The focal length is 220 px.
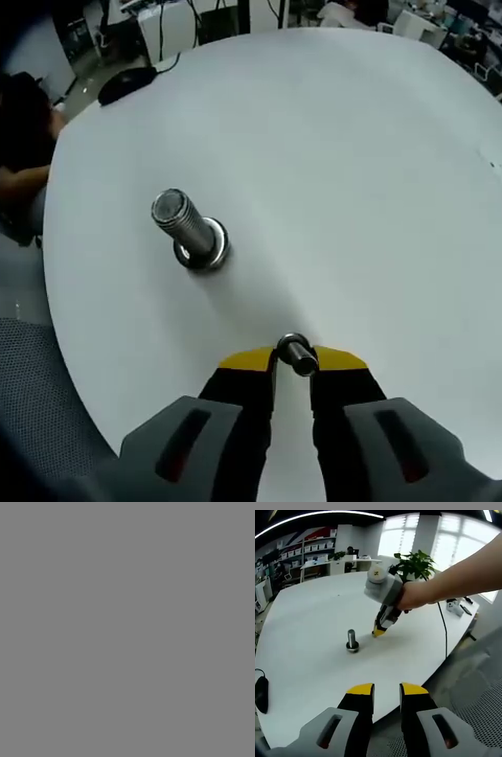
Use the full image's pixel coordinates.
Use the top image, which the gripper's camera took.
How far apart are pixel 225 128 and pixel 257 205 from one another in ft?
0.310

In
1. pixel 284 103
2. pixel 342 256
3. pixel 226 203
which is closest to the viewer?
pixel 342 256

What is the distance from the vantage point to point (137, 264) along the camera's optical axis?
158 mm

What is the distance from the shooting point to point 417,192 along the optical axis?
6.09 inches

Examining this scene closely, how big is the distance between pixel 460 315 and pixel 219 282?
0.202 meters

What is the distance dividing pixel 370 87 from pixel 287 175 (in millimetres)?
211

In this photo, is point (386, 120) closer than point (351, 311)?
No

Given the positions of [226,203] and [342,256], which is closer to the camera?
[342,256]

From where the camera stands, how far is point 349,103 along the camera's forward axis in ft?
0.640

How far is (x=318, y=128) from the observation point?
0.183 meters

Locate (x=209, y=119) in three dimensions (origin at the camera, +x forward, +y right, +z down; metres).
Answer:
(0.199, -0.048, -0.137)

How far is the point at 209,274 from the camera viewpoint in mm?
150

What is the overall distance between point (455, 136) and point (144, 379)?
1.475 ft

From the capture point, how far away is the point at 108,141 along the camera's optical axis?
21.2 centimetres

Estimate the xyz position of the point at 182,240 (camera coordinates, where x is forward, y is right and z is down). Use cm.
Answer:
(11.4, -3.7, -0.5)

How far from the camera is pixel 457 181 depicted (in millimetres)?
155

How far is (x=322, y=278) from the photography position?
0.142 m
